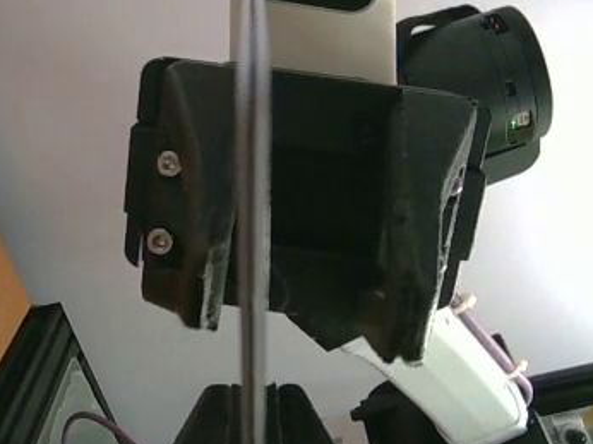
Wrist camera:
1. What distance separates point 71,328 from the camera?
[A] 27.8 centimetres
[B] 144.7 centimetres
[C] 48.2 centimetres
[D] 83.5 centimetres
[D]
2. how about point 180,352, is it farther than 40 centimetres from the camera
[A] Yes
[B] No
[A]
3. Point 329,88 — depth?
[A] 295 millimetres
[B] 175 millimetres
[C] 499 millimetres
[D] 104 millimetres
[B]
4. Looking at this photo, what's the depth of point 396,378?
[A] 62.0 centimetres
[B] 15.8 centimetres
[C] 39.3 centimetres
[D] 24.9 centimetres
[C]
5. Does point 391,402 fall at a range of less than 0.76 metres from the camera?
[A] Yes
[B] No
[A]
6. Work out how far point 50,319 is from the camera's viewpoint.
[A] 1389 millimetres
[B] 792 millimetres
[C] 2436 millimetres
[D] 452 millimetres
[B]
